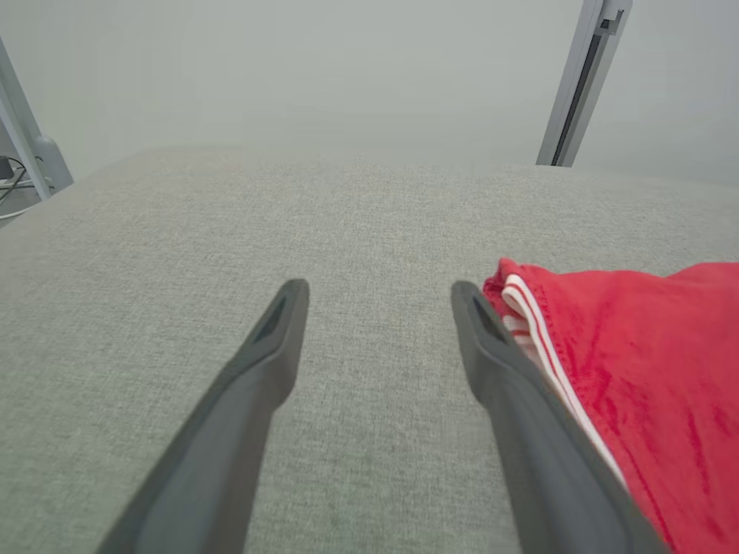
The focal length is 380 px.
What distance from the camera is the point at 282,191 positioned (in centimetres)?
32.4

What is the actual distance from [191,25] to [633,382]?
0.767 m

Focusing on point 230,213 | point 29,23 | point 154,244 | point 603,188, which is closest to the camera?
point 154,244

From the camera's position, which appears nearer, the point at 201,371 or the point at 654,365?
the point at 654,365

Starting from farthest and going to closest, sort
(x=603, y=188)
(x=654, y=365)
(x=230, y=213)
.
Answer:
(x=603, y=188)
(x=230, y=213)
(x=654, y=365)

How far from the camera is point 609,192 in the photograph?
0.325 m

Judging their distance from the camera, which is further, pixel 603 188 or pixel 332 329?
pixel 603 188

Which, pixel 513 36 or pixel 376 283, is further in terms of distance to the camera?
pixel 513 36

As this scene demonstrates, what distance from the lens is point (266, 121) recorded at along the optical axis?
0.704 metres

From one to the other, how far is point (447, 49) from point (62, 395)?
645 millimetres

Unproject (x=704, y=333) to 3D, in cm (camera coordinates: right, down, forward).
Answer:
(15.3, 2.6, 16.1)

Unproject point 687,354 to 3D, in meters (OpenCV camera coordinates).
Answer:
(0.140, 0.034, 0.156)

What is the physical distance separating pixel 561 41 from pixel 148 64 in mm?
702

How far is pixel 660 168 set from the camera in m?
0.660

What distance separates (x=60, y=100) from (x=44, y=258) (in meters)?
0.697

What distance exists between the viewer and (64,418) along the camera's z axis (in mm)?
166

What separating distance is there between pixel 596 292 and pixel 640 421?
65mm

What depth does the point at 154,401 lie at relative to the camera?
0.563 feet

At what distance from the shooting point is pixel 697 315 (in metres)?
0.166

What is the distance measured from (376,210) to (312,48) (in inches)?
18.27

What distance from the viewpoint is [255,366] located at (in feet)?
0.259

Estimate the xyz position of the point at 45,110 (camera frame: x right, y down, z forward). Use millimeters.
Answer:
(-650, -335, 754)

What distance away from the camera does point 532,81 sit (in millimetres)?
598
